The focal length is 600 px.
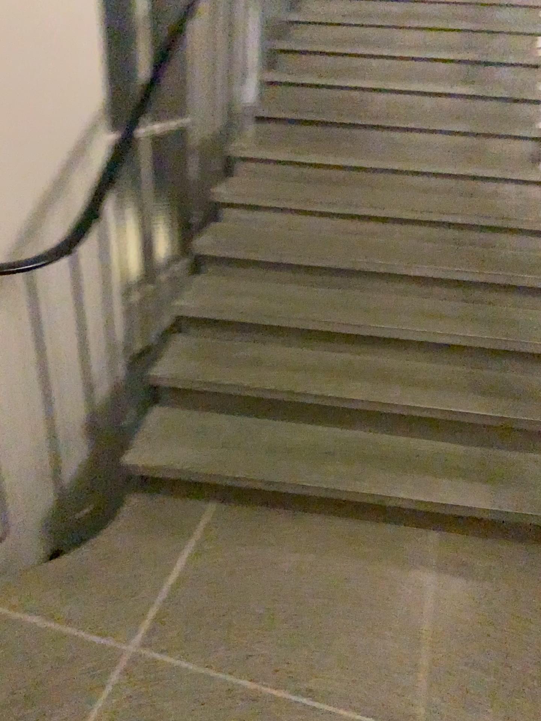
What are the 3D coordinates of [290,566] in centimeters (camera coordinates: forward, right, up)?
(182, 6, -65)

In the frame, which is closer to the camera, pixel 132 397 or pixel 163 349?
pixel 163 349

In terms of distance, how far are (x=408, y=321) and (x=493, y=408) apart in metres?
0.47

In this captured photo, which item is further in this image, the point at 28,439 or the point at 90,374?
the point at 90,374

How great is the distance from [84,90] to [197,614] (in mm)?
1781

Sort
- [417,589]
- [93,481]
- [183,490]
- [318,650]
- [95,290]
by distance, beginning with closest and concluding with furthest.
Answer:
[318,650]
[417,589]
[183,490]
[95,290]
[93,481]

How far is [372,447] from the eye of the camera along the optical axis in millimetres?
2135

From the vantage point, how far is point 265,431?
86.3 inches

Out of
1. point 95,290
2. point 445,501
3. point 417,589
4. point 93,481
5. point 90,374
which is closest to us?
point 417,589

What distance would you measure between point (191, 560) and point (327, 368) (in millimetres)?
871

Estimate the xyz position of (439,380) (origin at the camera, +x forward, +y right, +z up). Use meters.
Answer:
(2.28, 0.65, -0.10)

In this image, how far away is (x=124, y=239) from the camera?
200 cm

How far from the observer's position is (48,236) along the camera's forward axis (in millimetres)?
2064

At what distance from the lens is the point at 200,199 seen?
378 cm

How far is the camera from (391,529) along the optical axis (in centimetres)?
198

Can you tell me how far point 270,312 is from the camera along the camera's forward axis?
96.7 inches

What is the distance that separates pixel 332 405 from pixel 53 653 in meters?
1.20

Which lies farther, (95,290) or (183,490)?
(95,290)

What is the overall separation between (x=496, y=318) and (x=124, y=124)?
1.76 meters

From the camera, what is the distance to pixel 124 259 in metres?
2.00

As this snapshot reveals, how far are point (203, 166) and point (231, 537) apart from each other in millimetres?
2521

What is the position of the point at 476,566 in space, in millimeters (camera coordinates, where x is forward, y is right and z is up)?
(1859, 641, -662)

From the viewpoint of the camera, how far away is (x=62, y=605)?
1.64m
